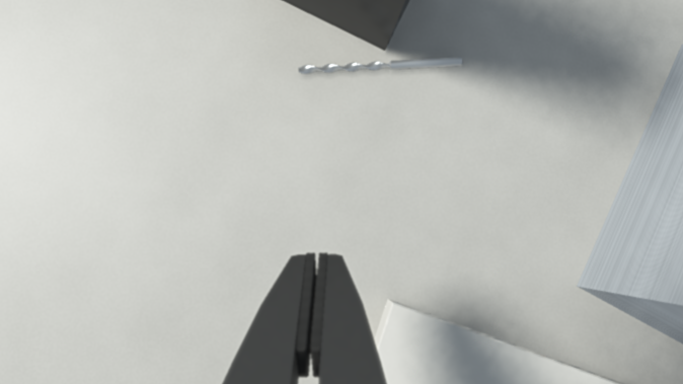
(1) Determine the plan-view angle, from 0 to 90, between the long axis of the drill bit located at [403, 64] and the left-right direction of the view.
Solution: 5 deg
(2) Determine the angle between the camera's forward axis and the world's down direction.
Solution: 6 deg
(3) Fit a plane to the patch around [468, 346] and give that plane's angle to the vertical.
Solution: 90 deg
